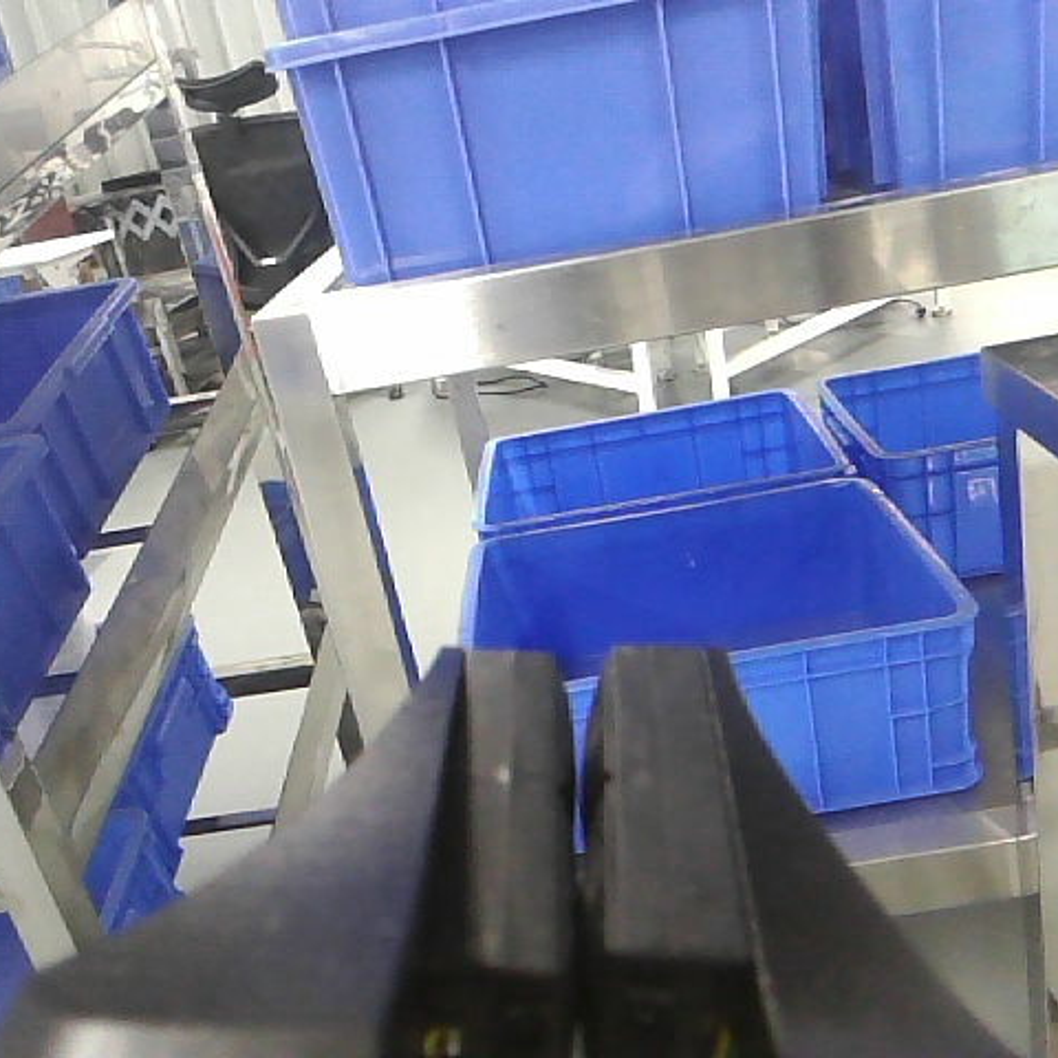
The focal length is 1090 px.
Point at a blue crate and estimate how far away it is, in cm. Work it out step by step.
Location: (483, 131)
Edge pixels: (309, 142), (821, 142)
Size in the image = 821 - 309 = 512 px
Physical size ≈ 32.3 cm
Distance from the camera = focal length · physical size / size in the image = 1090 · 32.3 / 512 = 68.8 cm
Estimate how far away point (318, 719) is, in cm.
135.3
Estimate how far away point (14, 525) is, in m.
0.946
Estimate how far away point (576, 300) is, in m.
0.676
